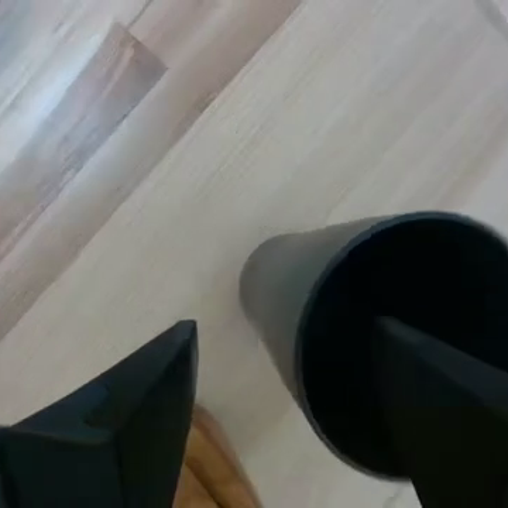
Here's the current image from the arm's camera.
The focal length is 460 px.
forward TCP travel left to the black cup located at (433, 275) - 60 mm
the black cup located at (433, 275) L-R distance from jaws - 61 mm to the right
